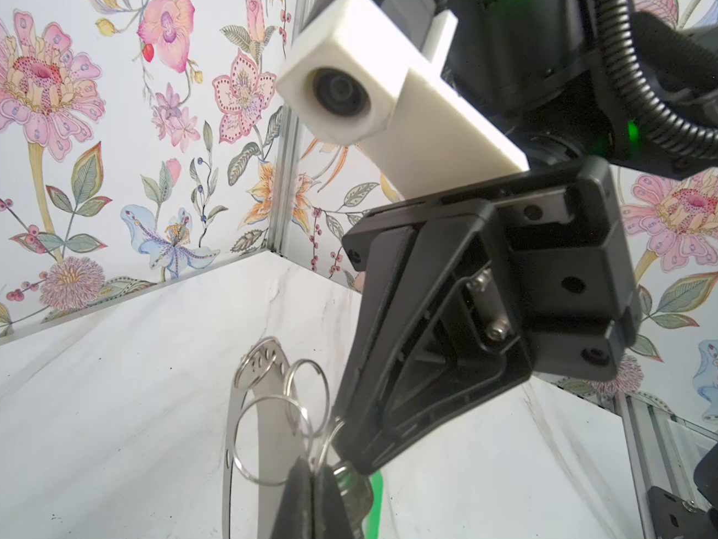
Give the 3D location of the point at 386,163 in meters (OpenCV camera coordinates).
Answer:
(0.010, -0.040, 0.154)

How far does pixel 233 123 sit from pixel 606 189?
0.691 meters

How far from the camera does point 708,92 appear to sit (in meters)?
0.181

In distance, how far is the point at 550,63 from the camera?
174mm

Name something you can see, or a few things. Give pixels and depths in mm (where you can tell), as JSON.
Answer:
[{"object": "green tag", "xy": [375, 522]}, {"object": "flat grey plate", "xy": [246, 517], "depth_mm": 319}]

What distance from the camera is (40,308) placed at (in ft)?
1.554

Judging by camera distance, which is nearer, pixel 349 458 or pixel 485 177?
pixel 349 458

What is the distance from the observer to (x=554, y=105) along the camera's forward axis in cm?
18.9

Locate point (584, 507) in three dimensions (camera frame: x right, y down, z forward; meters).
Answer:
(0.246, 0.247, 0.439)

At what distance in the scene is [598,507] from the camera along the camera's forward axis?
44.3 cm

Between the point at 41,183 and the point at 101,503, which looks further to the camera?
the point at 41,183

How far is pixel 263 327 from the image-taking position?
0.580 meters

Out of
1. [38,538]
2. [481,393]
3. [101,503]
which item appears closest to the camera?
[481,393]

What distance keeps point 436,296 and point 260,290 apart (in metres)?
0.594

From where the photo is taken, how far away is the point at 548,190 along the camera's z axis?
13.1 centimetres

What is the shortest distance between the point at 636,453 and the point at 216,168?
2.554 feet

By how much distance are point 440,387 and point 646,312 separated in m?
0.647

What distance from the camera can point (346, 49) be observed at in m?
0.099
